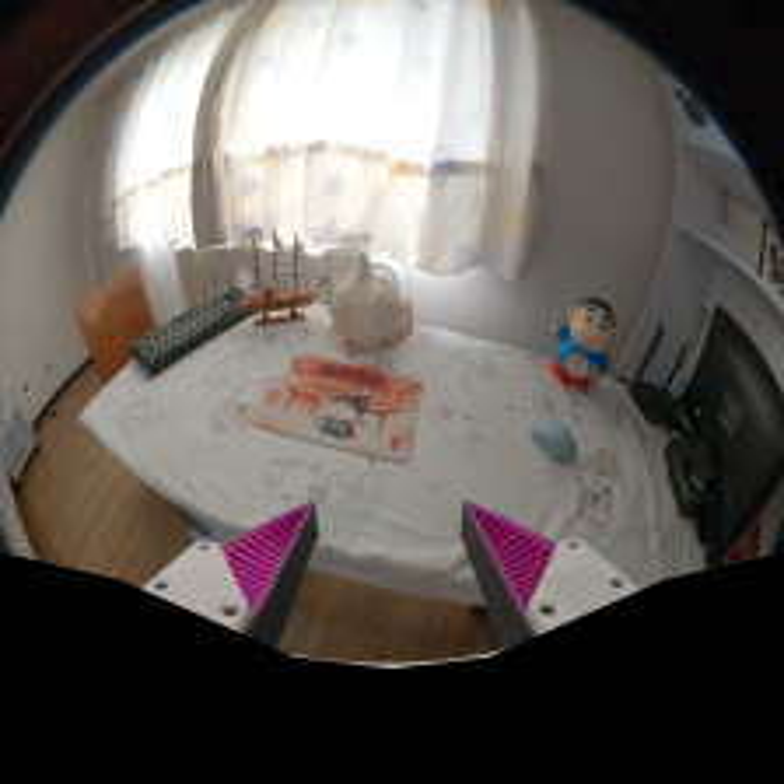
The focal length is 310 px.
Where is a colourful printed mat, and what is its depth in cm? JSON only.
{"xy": [334, 414], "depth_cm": 49.8}
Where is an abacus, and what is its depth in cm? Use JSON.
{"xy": [187, 330], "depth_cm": 56.7}
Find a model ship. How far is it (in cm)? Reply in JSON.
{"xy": [281, 271], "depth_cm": 60.8}
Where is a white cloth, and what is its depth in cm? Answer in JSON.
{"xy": [211, 439], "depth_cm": 42.0}
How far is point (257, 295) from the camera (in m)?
0.629
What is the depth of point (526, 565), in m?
0.089
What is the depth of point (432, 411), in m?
0.535
